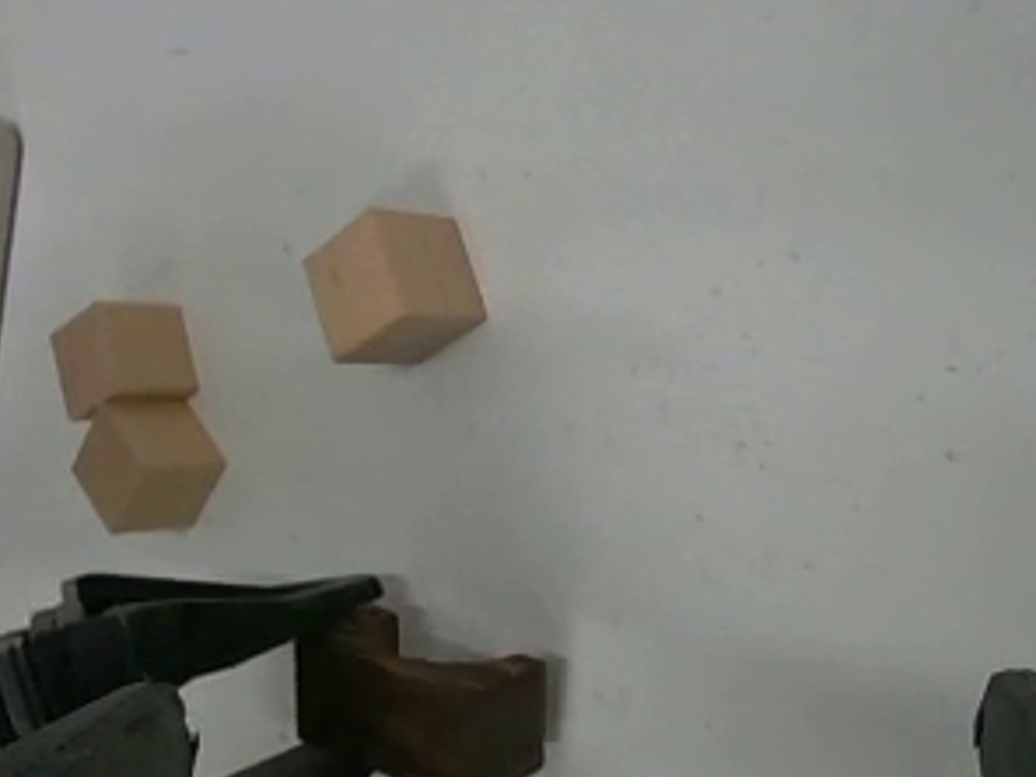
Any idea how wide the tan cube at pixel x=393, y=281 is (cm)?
3.9 cm
